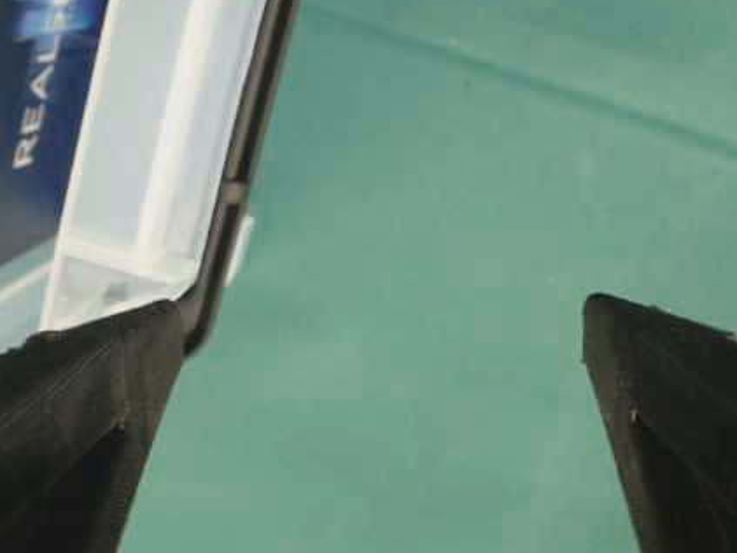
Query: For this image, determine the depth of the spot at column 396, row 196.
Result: 15.0 in.
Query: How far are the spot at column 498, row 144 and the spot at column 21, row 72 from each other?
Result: 6.1 in.
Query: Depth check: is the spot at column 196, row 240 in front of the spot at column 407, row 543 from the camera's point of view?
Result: Yes.
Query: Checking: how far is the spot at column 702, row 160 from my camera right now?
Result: 14.4 in.
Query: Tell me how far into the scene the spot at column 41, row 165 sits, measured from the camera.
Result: 12.8 in.
